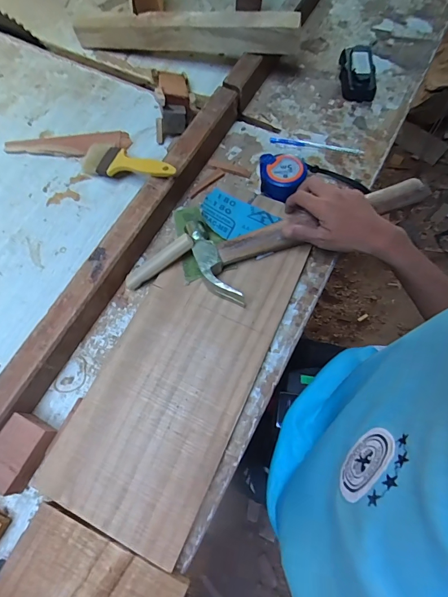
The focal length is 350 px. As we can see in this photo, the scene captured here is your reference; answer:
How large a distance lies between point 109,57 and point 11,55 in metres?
0.183

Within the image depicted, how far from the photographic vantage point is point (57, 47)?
65.2cm

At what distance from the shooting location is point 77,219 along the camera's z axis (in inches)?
19.76

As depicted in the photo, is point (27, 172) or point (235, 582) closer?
point (27, 172)

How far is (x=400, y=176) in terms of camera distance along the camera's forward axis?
1417mm

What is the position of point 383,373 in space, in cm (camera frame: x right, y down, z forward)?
(13.5, 6.3, 29.8)

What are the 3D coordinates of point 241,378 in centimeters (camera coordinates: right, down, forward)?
(2.0, 9.0, 39.5)

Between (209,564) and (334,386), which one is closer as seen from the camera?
(334,386)

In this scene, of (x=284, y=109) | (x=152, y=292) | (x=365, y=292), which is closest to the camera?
(x=152, y=292)

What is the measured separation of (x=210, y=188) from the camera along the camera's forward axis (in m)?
0.505

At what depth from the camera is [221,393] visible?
1.281 feet

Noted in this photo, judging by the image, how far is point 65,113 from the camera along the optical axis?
0.584 meters

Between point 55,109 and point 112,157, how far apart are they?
0.177 meters

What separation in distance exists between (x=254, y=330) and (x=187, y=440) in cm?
14.1

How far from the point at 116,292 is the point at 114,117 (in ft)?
1.001

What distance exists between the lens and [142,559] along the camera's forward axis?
335 mm

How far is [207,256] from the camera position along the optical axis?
41.8 centimetres

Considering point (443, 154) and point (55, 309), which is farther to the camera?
point (443, 154)

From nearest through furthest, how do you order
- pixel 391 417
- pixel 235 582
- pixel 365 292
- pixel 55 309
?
pixel 391 417
pixel 55 309
pixel 235 582
pixel 365 292

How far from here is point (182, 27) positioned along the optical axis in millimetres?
550

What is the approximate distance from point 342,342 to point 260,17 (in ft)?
3.131

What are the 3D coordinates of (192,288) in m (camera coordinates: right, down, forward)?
(-0.039, -0.013, 0.434)

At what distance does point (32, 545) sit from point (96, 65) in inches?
28.13
